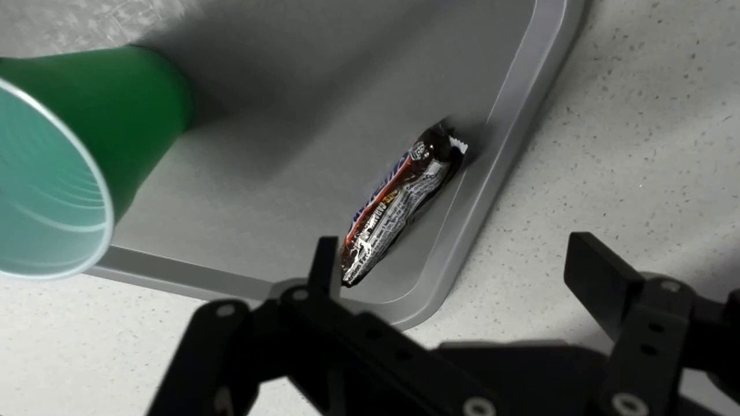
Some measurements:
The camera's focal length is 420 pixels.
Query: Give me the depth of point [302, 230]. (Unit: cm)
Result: 29.8
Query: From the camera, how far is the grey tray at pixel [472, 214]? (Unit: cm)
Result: 28.2
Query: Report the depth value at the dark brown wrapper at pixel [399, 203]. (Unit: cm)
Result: 26.7
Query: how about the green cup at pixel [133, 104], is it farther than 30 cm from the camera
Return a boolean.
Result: False
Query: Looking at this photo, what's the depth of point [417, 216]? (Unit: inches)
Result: 11.4
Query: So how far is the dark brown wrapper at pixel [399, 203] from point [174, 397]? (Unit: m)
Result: 0.197
